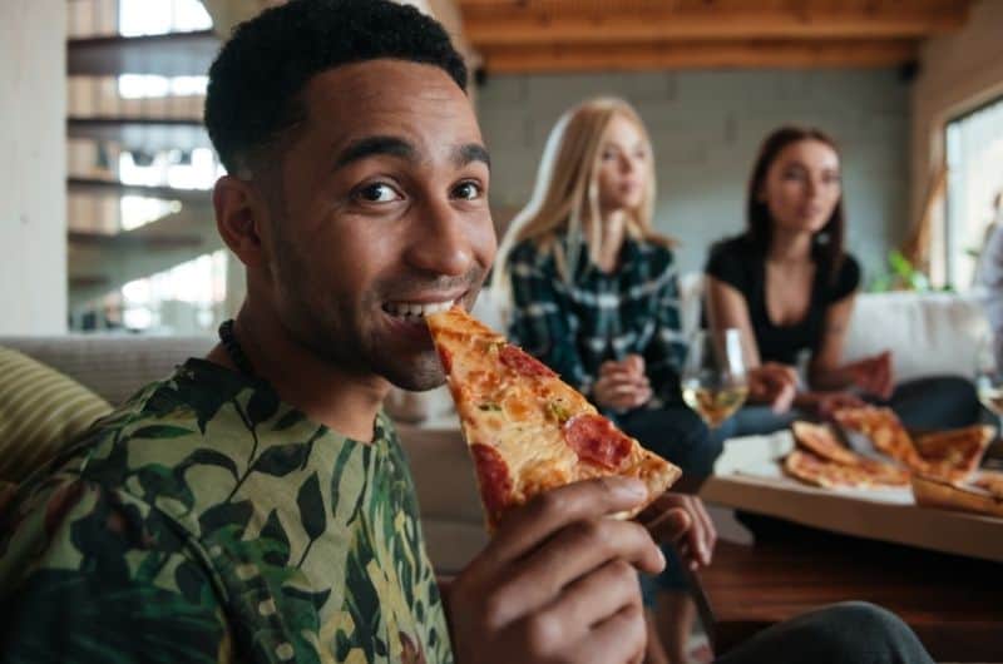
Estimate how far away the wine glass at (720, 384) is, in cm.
147.1
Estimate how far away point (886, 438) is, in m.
1.484
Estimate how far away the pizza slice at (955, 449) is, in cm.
141.3
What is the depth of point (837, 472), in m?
1.305
